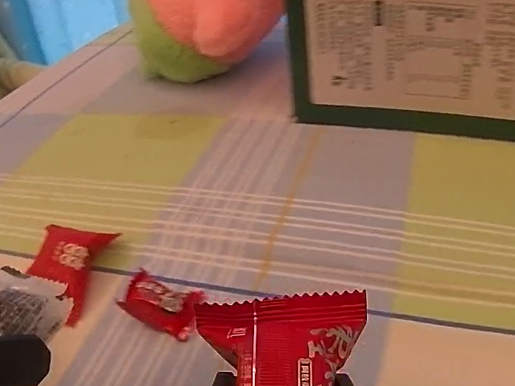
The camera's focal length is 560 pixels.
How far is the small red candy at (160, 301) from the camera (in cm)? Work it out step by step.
Actual size ≈ 2.3 cm
Endpoints: (151, 327), (167, 284)
Size in pixels = sqrt((167 - 151)^2 + (327 - 284)^2) = 46 px
Distance = focal length * actual size / size in pixels = 560 * 2.3 / 46 = 28.0 cm
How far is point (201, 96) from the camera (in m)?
0.461
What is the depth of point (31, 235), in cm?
33.8
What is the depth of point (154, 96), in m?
0.473
